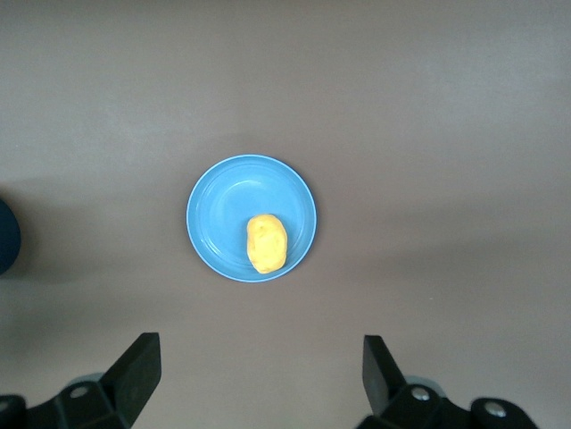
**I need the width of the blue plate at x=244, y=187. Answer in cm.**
Close to 20 centimetres.

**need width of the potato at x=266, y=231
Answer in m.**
Probably around 0.06 metres.

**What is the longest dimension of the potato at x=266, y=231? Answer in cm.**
Maybe 9 centimetres.

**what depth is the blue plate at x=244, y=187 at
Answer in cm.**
It's about 54 centimetres away.

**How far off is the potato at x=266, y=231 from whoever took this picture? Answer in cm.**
I'd estimate 51 centimetres.

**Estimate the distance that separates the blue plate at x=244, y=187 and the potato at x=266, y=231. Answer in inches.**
Somewhere around 3 inches.

